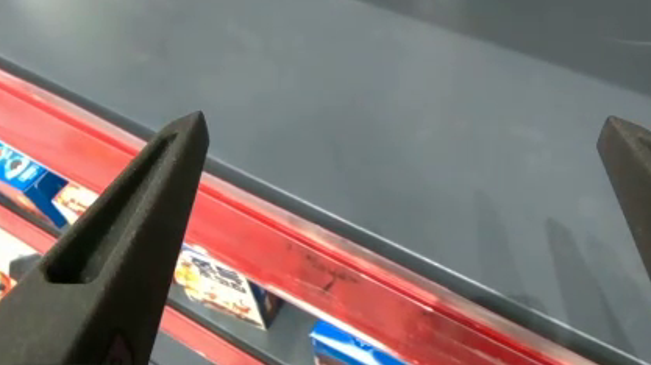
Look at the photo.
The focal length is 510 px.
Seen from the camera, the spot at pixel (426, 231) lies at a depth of 20.9 centimeters.
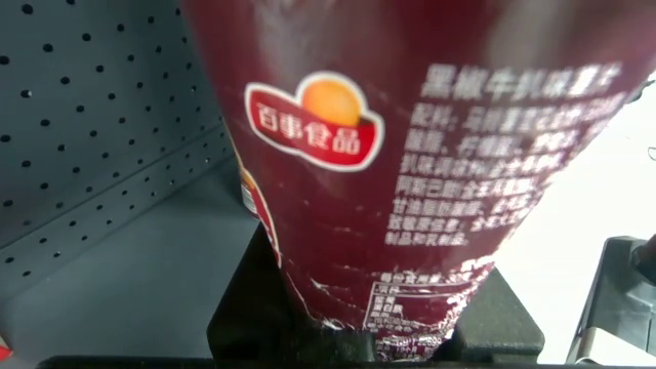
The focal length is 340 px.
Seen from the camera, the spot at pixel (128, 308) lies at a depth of 28.8 centimeters.
